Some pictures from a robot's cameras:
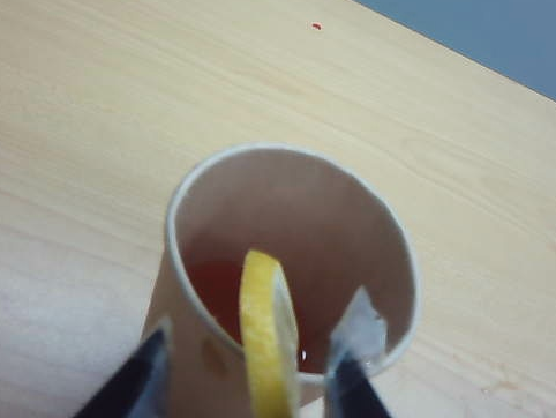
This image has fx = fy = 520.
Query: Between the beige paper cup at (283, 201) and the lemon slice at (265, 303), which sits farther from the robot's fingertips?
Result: The beige paper cup
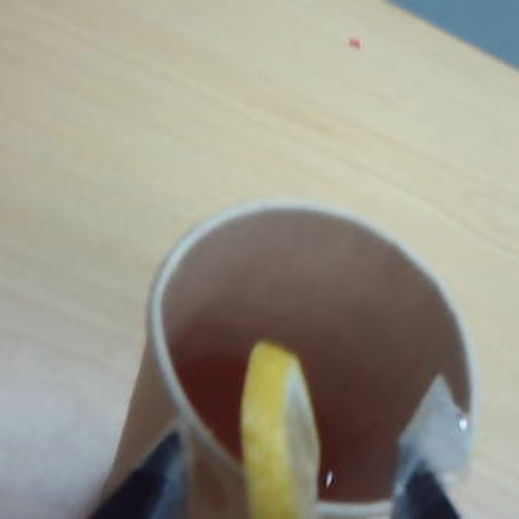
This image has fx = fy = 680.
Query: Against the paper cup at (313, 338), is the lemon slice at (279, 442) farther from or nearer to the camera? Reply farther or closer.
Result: Closer
